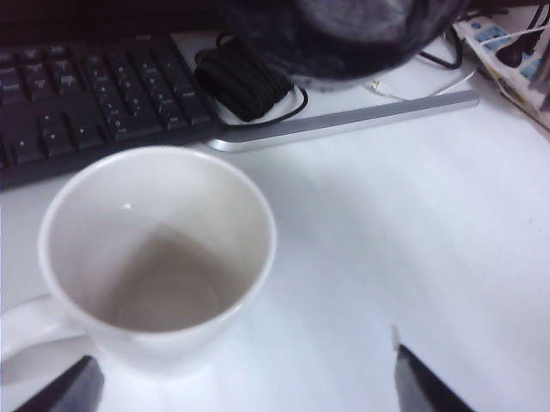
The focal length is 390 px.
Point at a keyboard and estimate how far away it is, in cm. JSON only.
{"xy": [81, 102], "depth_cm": 29.4}
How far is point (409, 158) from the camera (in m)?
0.377
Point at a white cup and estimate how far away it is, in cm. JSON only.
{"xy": [157, 238], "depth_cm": 21.4}
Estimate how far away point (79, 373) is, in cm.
8.8
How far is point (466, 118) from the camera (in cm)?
42.9
